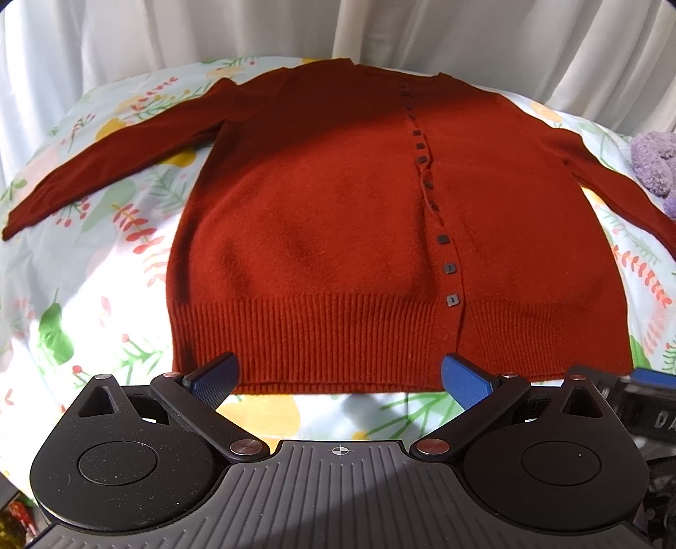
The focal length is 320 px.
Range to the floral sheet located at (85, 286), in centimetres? 23.6 centimetres, roughly.
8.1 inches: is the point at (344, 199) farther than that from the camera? yes
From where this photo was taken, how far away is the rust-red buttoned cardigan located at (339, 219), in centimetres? 27.7 centimetres.
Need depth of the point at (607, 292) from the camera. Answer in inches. Approximately 9.8 inches.
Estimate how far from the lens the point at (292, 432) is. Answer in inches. Estimated at 7.6 inches.
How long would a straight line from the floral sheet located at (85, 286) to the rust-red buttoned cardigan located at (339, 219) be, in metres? 0.257 metres
